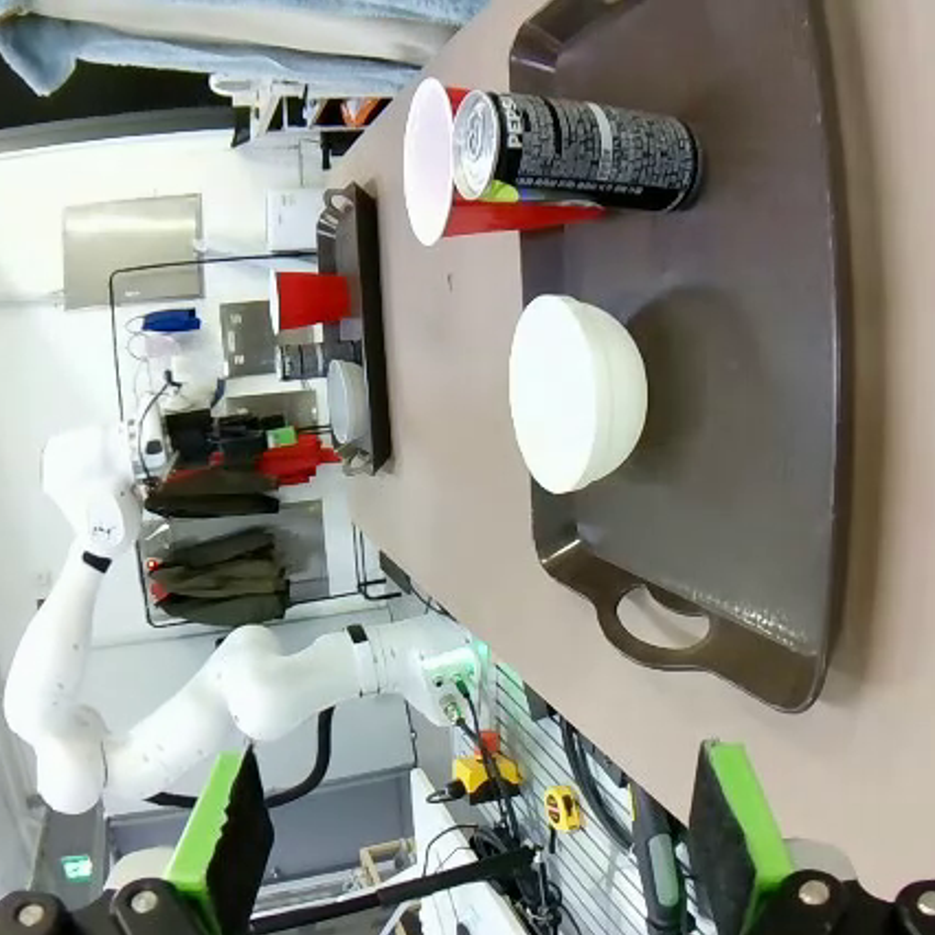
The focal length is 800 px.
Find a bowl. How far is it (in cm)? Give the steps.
Position in the image: (578, 393)
Edges: (578, 301), (578, 490)
Apparent size = 490 − 301 = 189 px
True size ≈ 10.1 cm
Depth = focal length × true size / apparent size = 800 × 10.1 / 189 = 42.8 cm
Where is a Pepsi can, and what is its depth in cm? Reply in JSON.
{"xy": [578, 152], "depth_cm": 32.5}
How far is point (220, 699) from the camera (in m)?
1.130
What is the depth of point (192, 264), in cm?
407.0
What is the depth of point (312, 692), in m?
1.158
